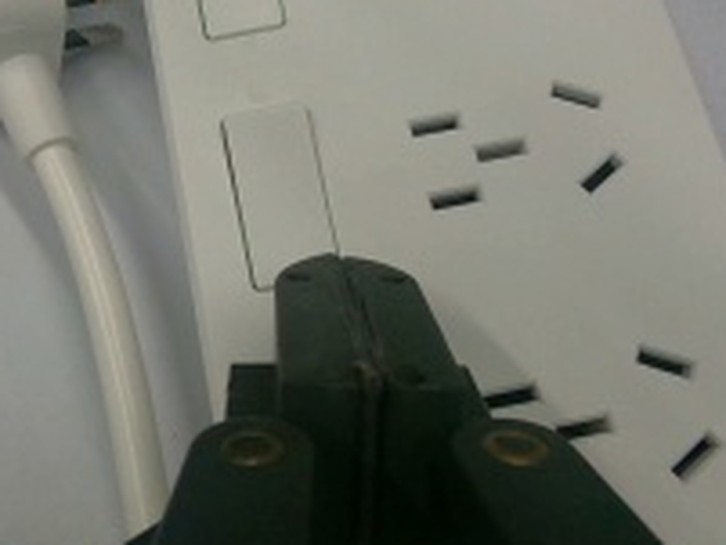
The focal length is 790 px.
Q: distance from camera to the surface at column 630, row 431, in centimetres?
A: Maybe 11.5 centimetres.
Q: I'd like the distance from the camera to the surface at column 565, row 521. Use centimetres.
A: I'd estimate 6.3 centimetres.
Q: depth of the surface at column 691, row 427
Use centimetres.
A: 11.6 centimetres.
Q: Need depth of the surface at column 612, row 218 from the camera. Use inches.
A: 4.9 inches, roughly.
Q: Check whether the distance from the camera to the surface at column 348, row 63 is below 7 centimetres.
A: no
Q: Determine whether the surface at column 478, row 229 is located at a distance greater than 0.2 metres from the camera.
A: no
